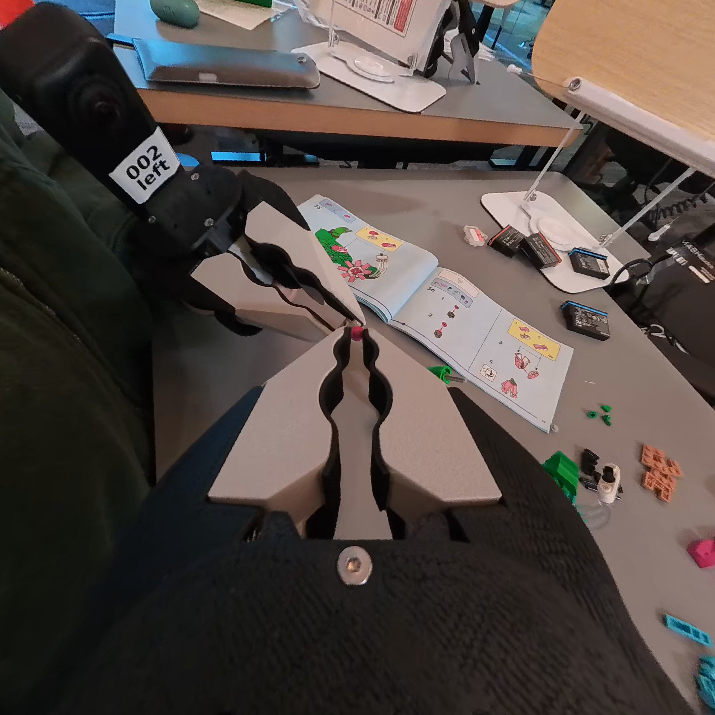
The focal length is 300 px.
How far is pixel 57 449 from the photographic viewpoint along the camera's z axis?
0.114 m

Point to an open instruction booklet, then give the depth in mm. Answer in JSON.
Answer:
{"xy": [445, 309], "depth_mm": 345}

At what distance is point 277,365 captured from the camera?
0.915 ft

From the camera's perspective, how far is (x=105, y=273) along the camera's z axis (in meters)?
0.177

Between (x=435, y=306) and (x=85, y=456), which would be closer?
(x=85, y=456)

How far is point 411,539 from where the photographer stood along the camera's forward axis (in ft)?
0.190

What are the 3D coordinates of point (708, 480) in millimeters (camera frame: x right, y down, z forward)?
(358, 125, 305)

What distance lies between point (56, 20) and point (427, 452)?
0.209m

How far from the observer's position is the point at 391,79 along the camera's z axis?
477 mm

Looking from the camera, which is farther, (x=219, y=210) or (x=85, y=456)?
(x=219, y=210)

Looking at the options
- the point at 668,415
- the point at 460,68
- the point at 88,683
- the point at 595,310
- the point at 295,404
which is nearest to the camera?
the point at 88,683

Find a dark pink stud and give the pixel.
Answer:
(356, 333)

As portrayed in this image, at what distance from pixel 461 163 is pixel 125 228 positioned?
652 millimetres

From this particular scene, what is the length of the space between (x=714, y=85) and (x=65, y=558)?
2.060ft

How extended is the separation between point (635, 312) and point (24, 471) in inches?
27.01

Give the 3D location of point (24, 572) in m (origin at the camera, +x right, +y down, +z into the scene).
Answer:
(-0.108, 0.070, 0.098)

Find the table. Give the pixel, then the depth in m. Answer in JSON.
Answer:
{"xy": [445, 201], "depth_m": 0.481}

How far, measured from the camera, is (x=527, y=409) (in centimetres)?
30.7

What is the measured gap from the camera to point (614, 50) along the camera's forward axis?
0.335m

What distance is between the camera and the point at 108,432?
14.5cm
